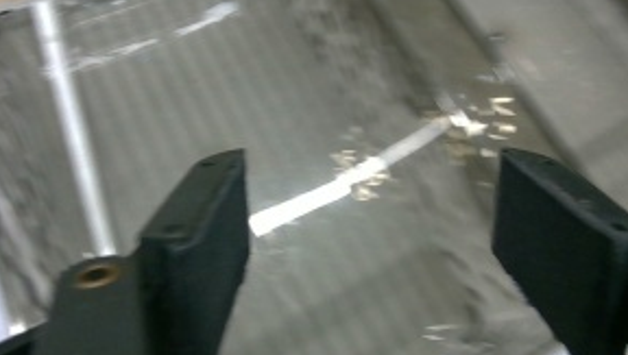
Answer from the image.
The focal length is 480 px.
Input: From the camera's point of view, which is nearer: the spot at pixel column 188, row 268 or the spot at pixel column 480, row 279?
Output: The spot at pixel column 188, row 268.
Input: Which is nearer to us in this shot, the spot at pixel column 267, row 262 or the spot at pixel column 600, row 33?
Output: The spot at pixel column 267, row 262.
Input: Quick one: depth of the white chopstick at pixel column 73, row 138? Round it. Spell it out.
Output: Twenty-three centimetres.
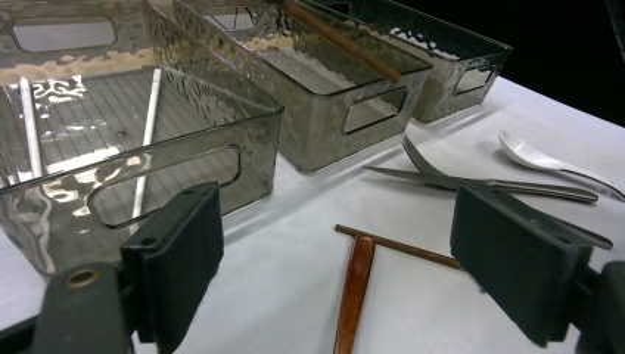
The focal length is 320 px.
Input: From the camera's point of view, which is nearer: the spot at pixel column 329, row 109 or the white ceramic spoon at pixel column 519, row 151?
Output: The spot at pixel column 329, row 109.
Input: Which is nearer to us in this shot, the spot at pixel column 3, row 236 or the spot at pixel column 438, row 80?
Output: The spot at pixel column 3, row 236.
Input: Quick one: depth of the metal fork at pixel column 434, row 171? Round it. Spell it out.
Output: Thirty centimetres.
